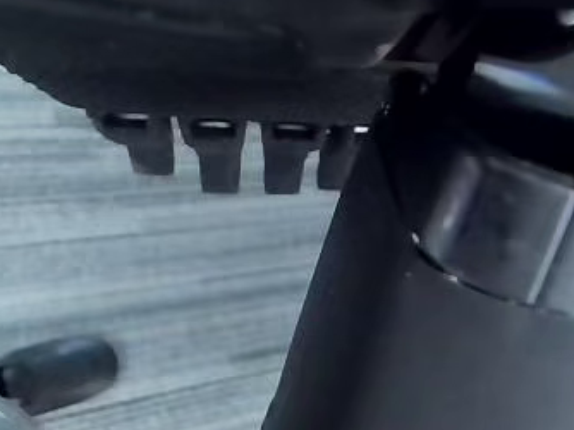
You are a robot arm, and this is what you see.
Prompt: Estimate the camera's range to point (x=217, y=410).
A) 128.2 cm B) 86.2 cm C) 57.9 cm D) 39.0 cm
Response: C

Prompt: Estimate the true distance between point (x=193, y=360) and point (x=36, y=198).
A) 25.0 cm B) 52.6 cm
Response: A

Prompt: which is deeper point (x=275, y=417) or point (x=224, y=116)
A) point (x=224, y=116) B) point (x=275, y=417)
Response: A

Prompt: Measure the straight-line distance from point (x=275, y=417) to point (x=222, y=212).
A) 59.3 cm B) 112.8 cm C) 214.3 cm
Response: A

Prompt: distance point (x=224, y=116) and point (x=116, y=405)
A) 53.5 cm B) 99.6 cm C) 28.7 cm
Response: A

Prompt: Give the depth of point (x=116, y=405) relative to the camera.
A) 26.6 cm B) 54.8 cm
Response: B

